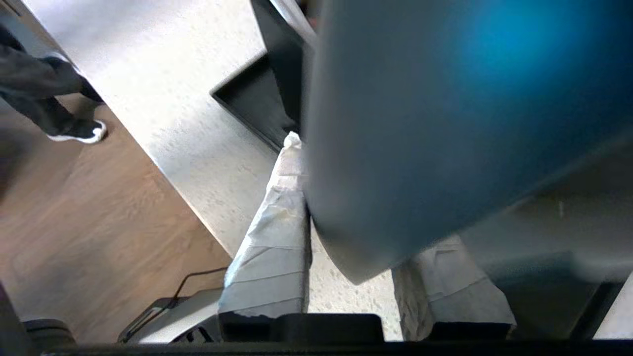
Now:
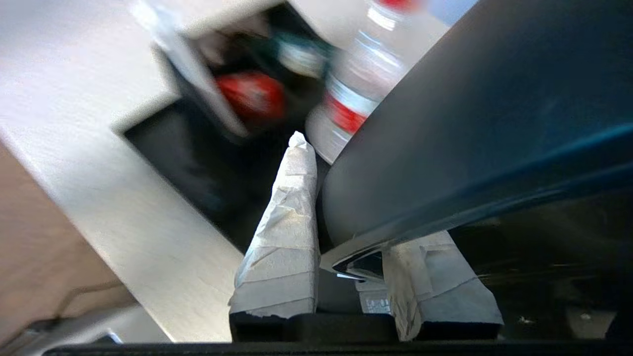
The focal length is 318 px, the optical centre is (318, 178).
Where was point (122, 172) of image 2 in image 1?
[219, 137]
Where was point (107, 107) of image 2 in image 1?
[202, 76]
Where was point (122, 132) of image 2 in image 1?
[218, 94]
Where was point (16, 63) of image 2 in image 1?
[125, 47]
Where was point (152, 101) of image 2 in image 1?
[243, 64]
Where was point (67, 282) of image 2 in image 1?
[183, 266]
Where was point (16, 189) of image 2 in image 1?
[141, 186]
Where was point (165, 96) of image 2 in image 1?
[256, 58]
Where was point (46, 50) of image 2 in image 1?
[148, 32]
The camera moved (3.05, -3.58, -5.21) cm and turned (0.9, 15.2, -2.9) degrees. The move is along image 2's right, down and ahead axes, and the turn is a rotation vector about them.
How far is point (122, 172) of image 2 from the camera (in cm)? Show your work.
Same point in image 1: (219, 137)
Lens distortion: small
Without the rotation = (219, 137) rotated by (-0.9, -15.2, 2.9) degrees = (118, 129)
Parallax in y = 129 - 172 = -43 px
Pixels from centre = 129 - 178 = -49 px
Depth = (focal length * move down - pixels from centre * move ahead) / parallax = (318 * (-3.58) - (-49) * (-5.21)) / (-43) = (-1138.44 - 255.29) / (-43) = -1393.73 / (-43) = 32.4 cm
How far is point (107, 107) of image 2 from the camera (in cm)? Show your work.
Same point in image 1: (202, 76)
Lens distortion: small
Without the rotation = (202, 76) rotated by (-0.9, -15.2, 2.9) degrees = (101, 58)
Parallax in y = 58 - 107 = -49 px
Pixels from centre = 58 - 178 = -120 px
Depth = (focal length * move down - pixels from centre * move ahead) / parallax = (318 * (-3.58) - (-120) * (-5.21)) / (-49) = (-1138.44 - 625.2) / (-49) = -1763.64 / (-49) = 36.0 cm
